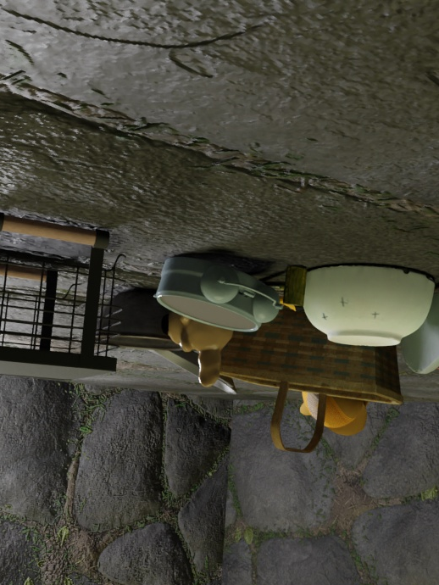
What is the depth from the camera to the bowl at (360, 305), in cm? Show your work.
Edges: (303, 299), (429, 311)
Actual size across the view ≈ 14.3 cm
Size in the image = √((429 − 303)² + (311 − 299)²) = 127 px
Focal length ≈ 780 px
Distance from the camera = focal length × actual size / size in the image = 780 × 14.3 / 127 = 87.8 cm
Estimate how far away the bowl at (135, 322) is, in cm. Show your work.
Edges: (113, 296), (180, 349)
Actual size across the view ≈ 11.7 cm
Size in the image = √((180 − 113)² + (349 − 296)²) = 85 px
Distance from the camera = focal length × actual size / size in the image = 780 × 11.7 / 85 = 107.4 cm
